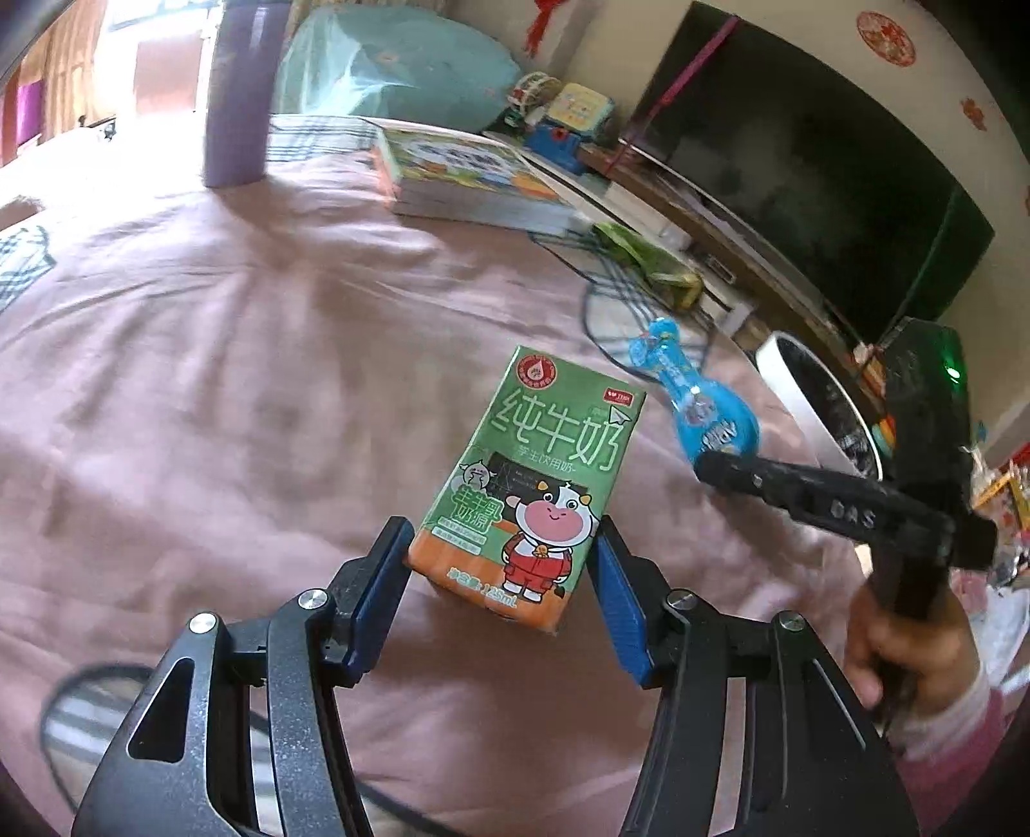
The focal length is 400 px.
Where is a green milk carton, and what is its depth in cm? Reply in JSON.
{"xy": [548, 477], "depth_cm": 10.9}
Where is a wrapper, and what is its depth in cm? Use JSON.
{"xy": [692, 400], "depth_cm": 20.5}
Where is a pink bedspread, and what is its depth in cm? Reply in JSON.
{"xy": [226, 387], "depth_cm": 13.9}
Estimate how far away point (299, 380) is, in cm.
15.5
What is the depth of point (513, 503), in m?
0.10
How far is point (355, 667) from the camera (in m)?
0.06
